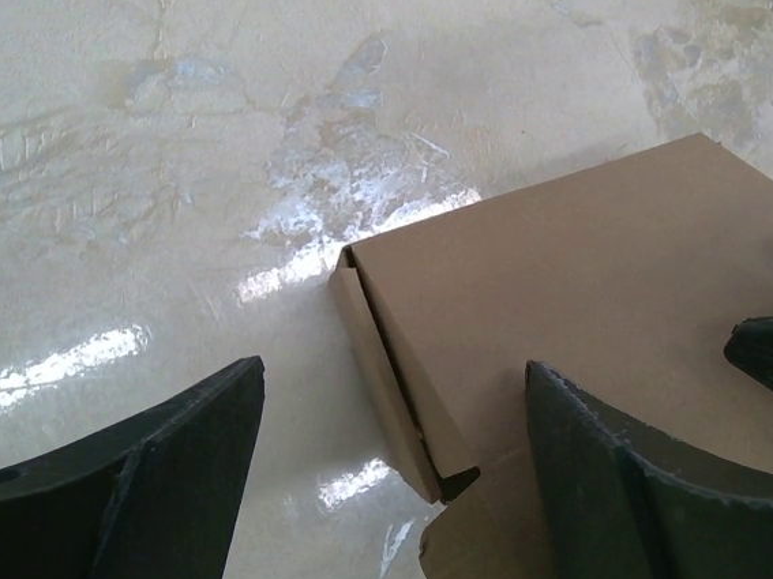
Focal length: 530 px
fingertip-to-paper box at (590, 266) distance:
81mm
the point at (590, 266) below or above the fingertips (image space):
above
